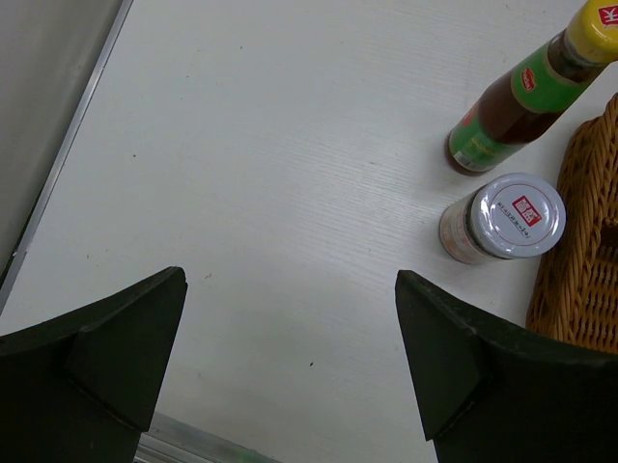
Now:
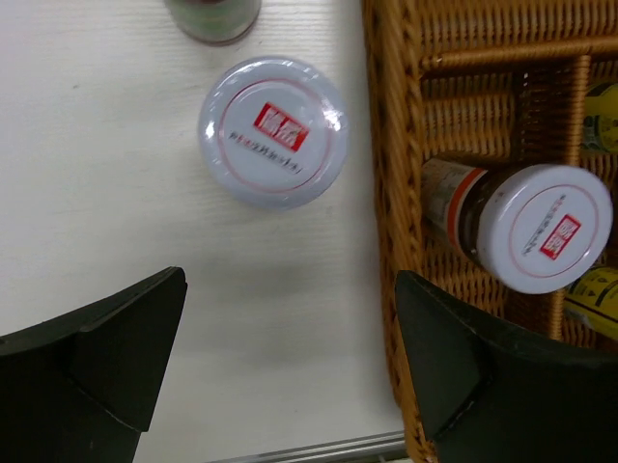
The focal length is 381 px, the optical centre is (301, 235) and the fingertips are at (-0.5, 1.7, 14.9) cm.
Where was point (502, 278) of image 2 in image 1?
out of view
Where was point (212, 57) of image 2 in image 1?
[456, 179]
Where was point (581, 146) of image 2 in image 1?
out of view
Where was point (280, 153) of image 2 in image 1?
[520, 223]
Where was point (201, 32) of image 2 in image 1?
[471, 160]
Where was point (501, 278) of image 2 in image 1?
out of view
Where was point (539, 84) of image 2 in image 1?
out of view
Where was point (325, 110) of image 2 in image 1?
[553, 212]
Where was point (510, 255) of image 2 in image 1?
out of view
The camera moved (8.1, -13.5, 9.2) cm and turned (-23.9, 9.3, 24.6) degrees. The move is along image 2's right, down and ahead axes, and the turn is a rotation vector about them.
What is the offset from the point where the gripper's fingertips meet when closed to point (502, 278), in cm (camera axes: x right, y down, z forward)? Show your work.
Same point in image 1: out of view, so can't triangulate
Depth by eye ≈ 17.6 cm
Right of the camera = (x − centre x) × depth ÷ focal length = (502 − 301) × 17.6 ÷ 381 = 9.3 cm
Down from the camera = (y − centre y) × depth ÷ focal length = (278 − 235) × 17.6 ÷ 381 = 2.0 cm
Offset = (right, down, depth) − fingertips = (9.3, 2.0, 17.6) − (-0.5, 1.7, 14.9) = (9.8, 0.3, 2.7) cm
Is that point where the fingertips would close? no
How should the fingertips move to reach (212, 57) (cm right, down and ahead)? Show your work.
Same point in image 1: (456, 179)
Lens distortion: small
Corrected for the turn = (456, 179) rotated by (23.9, -9.3, -24.6) degrees = (333, -53)
Parallax in x = 333 − 212 = 121 px
Pixels from centre = 333 − 301 = 32 px
Depth = (focal length × move right − pixels from centre × move ahead) ÷ parallax = (381 × 8.1 − 32 × 9.2) ÷ 121 = (3086.1 − 294.4) ÷ 121 = 2791.7 ÷ 121 = 23.1 cm
Right of the camera = (x − centre x) × depth ÷ focal length = (212 − 301) × 23.1 ÷ 381 = -5.4 cm
Down from the camera = (y − centre y) × depth ÷ focal length = (57 − 235) × 23.1 ÷ 381 = -10.8 cm
Offset = (right, down, depth) − fingertips = (-5.4, -10.8, 23.1) − (-0.5, 1.7, 14.9) = (-4.9, -12.5, 8.2) cm
Is that point where the fingertips would close? no
